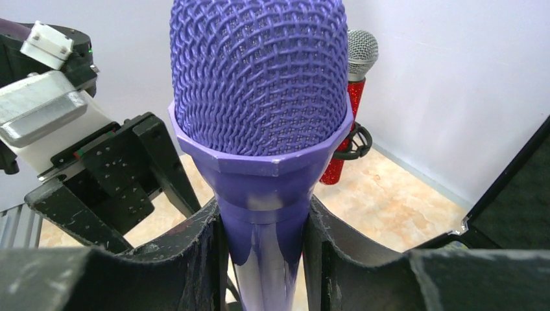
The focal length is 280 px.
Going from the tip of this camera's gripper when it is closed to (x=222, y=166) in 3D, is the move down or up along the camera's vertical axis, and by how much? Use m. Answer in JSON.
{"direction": "up", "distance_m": 0.018}

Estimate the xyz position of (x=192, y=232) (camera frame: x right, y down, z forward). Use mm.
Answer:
(-26, 24, 89)

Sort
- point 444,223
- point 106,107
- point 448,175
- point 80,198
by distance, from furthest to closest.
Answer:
1. point 106,107
2. point 448,175
3. point 444,223
4. point 80,198

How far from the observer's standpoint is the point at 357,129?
1.304 ft

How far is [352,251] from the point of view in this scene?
74mm

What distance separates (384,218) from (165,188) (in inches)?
15.53

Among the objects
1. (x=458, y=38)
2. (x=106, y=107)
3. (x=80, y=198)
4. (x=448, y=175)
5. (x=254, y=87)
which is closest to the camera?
(x=254, y=87)

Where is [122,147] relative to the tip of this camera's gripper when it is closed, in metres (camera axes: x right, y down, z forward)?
(-0.110, -0.028, 0.058)

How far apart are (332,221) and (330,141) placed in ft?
0.113

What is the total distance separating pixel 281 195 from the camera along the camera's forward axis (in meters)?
0.086

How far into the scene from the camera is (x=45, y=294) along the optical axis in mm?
31

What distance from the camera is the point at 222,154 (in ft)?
0.250

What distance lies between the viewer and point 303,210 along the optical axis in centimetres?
10.2

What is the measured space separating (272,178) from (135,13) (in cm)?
63.0

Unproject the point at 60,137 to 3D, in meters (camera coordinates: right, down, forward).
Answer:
(-0.139, -0.013, 0.180)

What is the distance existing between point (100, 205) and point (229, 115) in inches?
7.71

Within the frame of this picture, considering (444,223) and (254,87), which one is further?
(444,223)

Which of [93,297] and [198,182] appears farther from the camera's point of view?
[198,182]

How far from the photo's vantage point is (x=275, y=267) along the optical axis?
0.116 metres

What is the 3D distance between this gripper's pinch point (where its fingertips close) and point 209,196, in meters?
0.463

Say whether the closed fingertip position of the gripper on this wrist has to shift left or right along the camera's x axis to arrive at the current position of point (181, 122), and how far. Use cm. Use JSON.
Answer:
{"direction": "left", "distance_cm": 2.3}

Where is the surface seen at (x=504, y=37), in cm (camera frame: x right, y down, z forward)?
(30.8, -16.2, 37.2)

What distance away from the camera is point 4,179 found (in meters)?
0.597

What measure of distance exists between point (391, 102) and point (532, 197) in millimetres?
304

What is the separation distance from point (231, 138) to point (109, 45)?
63.0cm

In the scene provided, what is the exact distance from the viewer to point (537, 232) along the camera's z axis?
34.9cm
